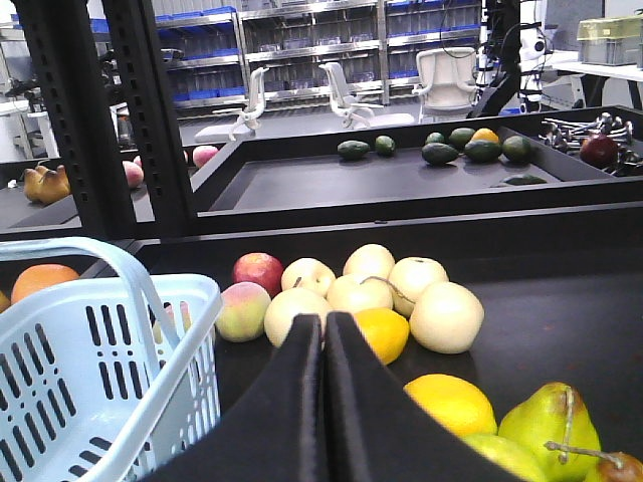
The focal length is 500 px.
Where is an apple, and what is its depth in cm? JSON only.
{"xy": [293, 301], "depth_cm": 58.6}
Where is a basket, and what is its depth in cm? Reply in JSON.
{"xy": [108, 394], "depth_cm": 53.2}
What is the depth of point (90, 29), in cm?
82.2
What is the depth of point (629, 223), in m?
0.769
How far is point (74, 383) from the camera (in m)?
0.516
